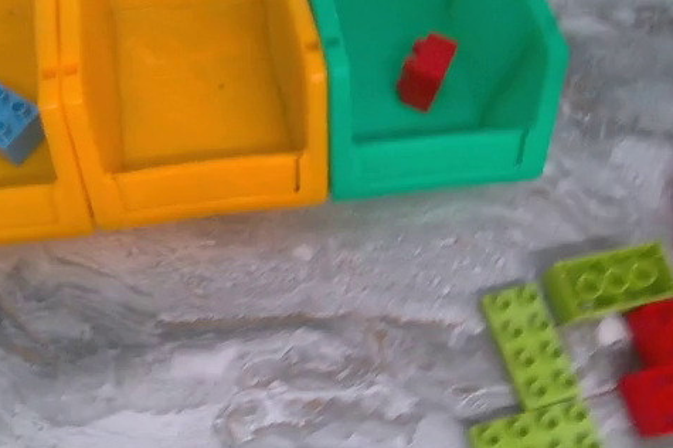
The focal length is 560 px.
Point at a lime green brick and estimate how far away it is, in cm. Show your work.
Pixel: (601, 284)
Edges: (548, 296), (670, 268)
Span in pixels = √((670 − 548)² + (296 − 268)²) = 125 px
True span ≈ 6.8 cm
Distance from the camera = focal length × true span / span in pixels = 560 × 6.8 / 125 = 30.5 cm
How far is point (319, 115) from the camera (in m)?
0.269
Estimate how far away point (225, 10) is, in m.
0.362
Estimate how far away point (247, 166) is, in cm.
27.9
